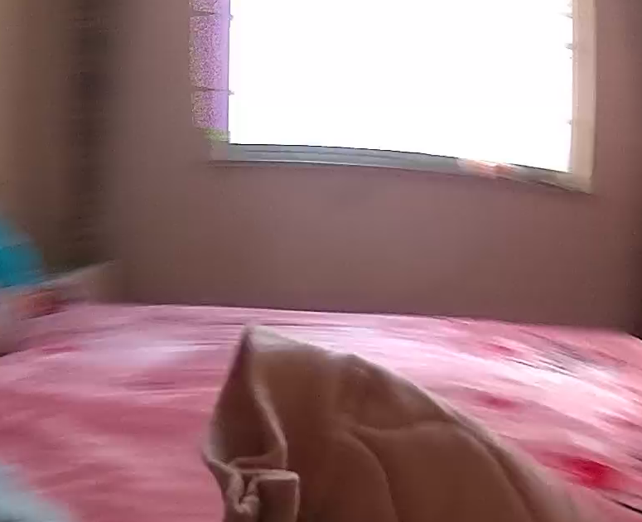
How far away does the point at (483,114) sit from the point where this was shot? 2.21 metres
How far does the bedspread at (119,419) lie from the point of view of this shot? 0.73 metres
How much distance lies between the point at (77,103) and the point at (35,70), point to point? 0.25 metres
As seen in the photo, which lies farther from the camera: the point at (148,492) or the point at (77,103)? The point at (77,103)
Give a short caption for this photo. Blurry view across a bed toward a bright window
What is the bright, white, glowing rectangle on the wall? It is a window with daylight coming through it.
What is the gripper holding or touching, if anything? Can't tell, no gripper fingers are clearly visible
